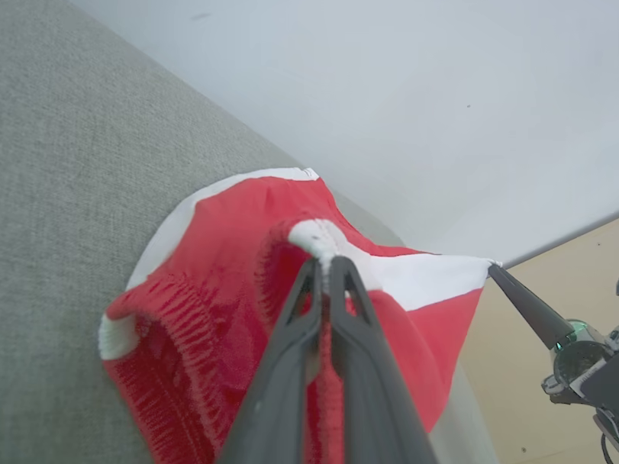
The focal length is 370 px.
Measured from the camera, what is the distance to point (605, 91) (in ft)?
2.21

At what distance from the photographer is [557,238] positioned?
1.05m

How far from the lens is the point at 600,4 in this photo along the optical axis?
53.0 cm

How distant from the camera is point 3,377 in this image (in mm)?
108

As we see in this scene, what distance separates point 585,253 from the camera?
96.5cm

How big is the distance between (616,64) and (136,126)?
0.78m

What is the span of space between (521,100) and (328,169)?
0.35 m

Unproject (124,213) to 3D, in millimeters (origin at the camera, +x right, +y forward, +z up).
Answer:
(-89, 183, 9)

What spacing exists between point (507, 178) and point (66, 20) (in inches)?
32.11

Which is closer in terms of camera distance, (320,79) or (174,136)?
(174,136)

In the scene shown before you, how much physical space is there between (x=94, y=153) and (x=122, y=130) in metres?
0.04

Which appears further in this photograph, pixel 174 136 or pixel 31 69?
pixel 174 136

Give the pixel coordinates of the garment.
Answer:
(198, 304)

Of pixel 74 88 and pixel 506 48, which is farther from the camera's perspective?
pixel 506 48

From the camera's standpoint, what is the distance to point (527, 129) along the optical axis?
69.9cm

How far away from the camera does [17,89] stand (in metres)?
0.17

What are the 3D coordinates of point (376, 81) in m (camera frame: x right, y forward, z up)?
(0.095, 0.530, 0.210)

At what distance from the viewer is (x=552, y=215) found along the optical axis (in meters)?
0.96
